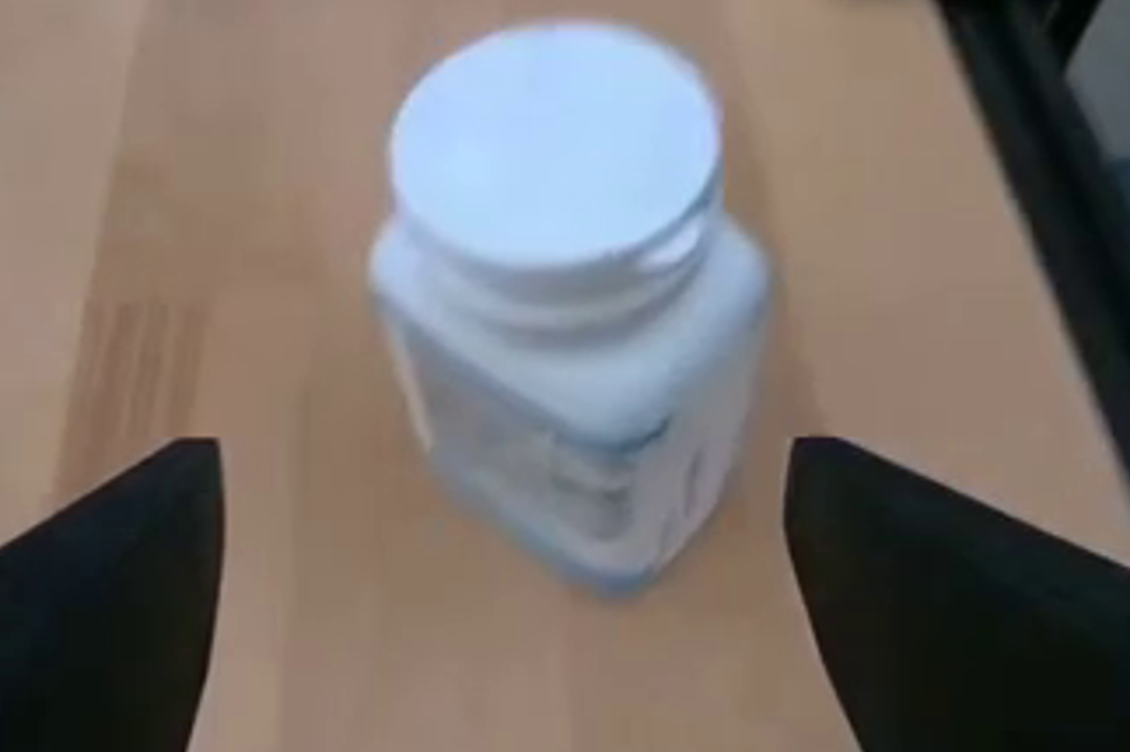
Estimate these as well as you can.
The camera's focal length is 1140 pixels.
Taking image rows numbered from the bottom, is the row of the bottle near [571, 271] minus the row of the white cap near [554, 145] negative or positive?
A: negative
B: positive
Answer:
A
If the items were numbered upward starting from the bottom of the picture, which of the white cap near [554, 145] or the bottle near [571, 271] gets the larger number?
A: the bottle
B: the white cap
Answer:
B
